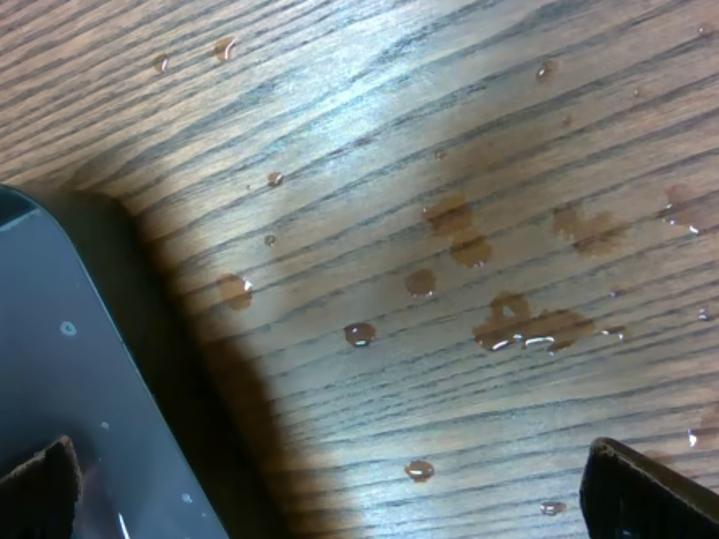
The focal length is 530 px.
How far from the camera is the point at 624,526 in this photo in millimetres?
85

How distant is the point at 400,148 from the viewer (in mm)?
157

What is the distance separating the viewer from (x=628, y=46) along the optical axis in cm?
14.4

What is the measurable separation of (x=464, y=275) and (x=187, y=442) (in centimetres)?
9.7

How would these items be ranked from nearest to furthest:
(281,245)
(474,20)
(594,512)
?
(594,512), (474,20), (281,245)

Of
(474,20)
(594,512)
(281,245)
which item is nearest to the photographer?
(594,512)

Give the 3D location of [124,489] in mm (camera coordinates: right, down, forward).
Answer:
(-91, 85, 196)

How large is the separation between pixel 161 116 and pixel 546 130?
115 millimetres

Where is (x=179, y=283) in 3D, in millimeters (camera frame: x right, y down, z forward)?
(-62, 5, 176)

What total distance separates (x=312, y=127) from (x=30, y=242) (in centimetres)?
10.5

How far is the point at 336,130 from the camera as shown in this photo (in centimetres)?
15.8

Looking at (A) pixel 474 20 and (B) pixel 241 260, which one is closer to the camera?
(A) pixel 474 20

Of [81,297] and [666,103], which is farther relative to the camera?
[81,297]

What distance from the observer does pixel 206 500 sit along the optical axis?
150 millimetres

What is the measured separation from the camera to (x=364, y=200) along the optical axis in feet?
0.53

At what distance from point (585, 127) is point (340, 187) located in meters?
0.07

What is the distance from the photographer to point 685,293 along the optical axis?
0.525 ft

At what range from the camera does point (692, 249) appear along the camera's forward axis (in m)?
0.16

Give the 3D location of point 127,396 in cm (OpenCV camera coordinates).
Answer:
(-8.4, 4.6, 18.5)

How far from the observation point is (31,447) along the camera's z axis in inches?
7.73

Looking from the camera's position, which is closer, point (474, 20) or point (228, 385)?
point (474, 20)

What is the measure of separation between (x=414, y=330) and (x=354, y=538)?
87mm

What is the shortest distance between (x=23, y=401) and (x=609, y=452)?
19.8 centimetres
